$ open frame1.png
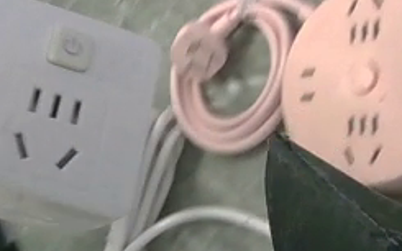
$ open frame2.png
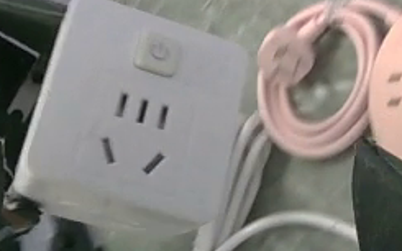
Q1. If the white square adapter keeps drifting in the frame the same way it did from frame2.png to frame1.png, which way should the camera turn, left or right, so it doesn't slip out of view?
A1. Left

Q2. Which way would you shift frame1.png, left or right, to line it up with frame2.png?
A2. Right

